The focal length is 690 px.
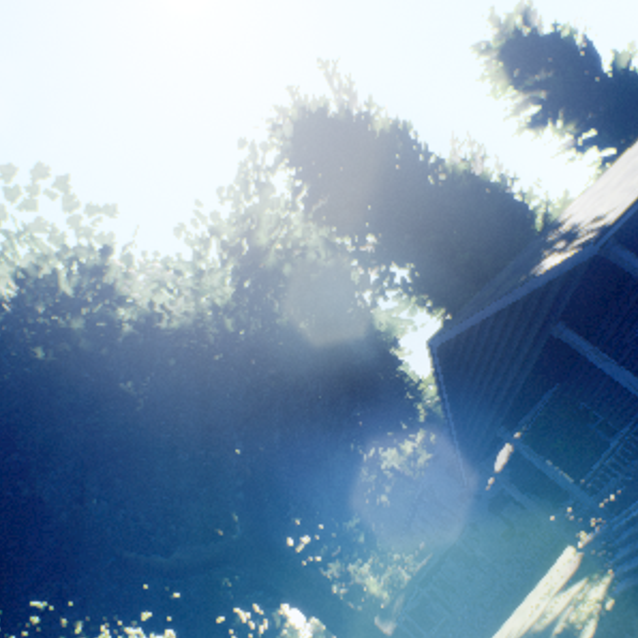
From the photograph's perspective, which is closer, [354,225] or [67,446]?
[67,446]

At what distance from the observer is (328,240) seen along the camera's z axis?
25.6m

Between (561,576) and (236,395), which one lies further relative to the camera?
(236,395)

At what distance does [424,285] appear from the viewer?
1021 inches

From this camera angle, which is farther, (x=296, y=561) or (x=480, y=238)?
(x=296, y=561)

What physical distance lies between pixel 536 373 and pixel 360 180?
1499cm

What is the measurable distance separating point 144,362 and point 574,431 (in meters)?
17.2

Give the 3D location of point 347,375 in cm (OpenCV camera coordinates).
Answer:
(134, 264, 3052)

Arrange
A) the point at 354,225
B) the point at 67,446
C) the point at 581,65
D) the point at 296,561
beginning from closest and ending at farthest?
the point at 67,446
the point at 354,225
the point at 581,65
the point at 296,561

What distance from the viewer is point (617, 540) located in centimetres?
1468

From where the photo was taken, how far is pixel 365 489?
98.9 ft

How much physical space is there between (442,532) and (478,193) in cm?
2785

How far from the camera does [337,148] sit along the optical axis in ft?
93.6

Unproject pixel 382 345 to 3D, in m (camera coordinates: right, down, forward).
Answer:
(2.60, 1.17, 27.55)

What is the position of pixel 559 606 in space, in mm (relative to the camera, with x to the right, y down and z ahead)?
(7598, 9105, 20378)

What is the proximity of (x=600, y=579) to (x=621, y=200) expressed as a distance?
11462 millimetres

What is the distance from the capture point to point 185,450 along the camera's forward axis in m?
25.4

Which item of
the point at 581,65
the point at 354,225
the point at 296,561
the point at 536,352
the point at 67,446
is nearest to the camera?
the point at 536,352

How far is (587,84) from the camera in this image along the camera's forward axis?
98.0ft

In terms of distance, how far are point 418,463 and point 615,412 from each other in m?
54.1

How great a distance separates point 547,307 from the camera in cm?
1239

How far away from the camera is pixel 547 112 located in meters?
30.3

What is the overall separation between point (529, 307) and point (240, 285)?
15177mm
